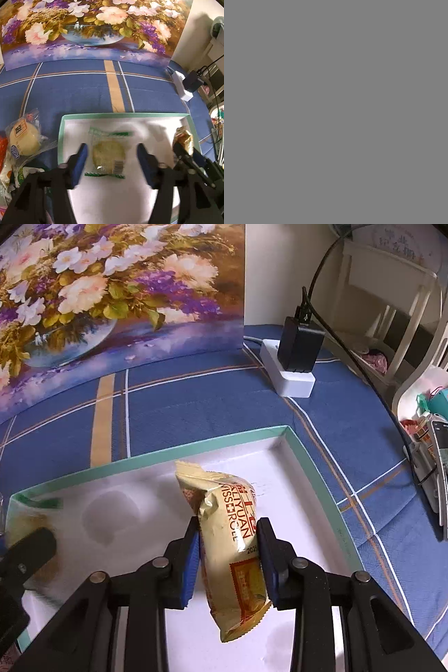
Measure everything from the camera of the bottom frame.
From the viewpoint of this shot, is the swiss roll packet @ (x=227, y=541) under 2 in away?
nope
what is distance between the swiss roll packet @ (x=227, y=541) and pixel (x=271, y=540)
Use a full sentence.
As the crow flies, the swiss roll packet @ (x=227, y=541) to pixel (x=271, y=540) is 0.8 in.
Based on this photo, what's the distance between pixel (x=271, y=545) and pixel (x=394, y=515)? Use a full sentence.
From pixel (x=271, y=545) to pixel (x=394, y=515) it is 7.4 in.
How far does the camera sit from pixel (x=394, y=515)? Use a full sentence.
The distance from the camera to pixel (x=394, y=515) comes out to 6.6 in.
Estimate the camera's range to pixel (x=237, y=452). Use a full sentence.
The depth of pixel (x=237, y=452) is 7.8 in.
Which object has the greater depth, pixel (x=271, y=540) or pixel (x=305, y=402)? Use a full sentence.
Between pixel (x=271, y=540) and pixel (x=305, y=402), the more distant from the lens is pixel (x=305, y=402).
